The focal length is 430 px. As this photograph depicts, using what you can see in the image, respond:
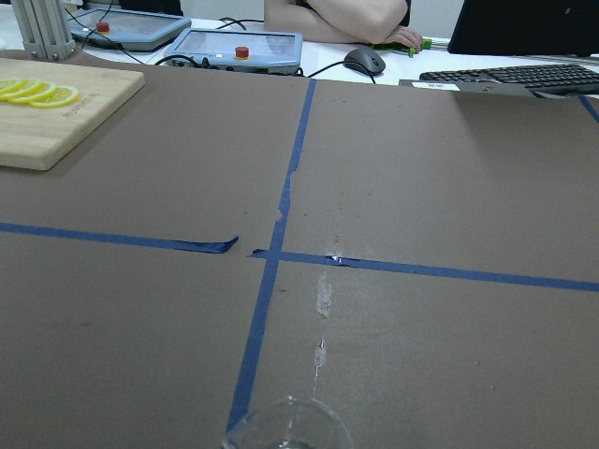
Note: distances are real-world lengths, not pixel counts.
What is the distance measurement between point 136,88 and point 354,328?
45.6cm

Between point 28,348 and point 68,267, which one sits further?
point 68,267

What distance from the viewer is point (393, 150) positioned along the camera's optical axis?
501 mm

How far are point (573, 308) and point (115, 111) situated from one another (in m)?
0.524

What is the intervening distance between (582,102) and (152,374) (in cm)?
69.7

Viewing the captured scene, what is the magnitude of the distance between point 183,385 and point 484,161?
402mm

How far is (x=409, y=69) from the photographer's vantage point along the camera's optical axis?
3.340 feet

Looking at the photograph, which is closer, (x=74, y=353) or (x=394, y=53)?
(x=74, y=353)

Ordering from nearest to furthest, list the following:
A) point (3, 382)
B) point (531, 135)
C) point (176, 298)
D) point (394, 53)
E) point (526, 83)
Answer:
point (3, 382), point (176, 298), point (531, 135), point (526, 83), point (394, 53)

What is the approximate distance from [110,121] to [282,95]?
0.744 ft

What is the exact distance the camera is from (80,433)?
0.232m

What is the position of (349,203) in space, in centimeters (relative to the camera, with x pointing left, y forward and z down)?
(-4.7, 41.4, -1.9)

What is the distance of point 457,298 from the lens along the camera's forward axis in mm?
325

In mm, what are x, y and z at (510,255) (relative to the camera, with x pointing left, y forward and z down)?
(-178, 368, 28)

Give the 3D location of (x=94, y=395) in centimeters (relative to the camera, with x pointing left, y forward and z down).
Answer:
(11.9, 24.9, 10.0)

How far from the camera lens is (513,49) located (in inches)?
27.47

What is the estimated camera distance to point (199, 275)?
32.9 cm

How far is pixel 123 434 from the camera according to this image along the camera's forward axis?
0.764ft

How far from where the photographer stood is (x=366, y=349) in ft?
0.936

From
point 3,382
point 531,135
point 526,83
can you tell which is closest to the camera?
point 3,382

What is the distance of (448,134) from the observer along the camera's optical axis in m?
0.542

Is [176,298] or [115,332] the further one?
[176,298]

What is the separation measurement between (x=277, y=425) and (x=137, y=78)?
0.502 meters
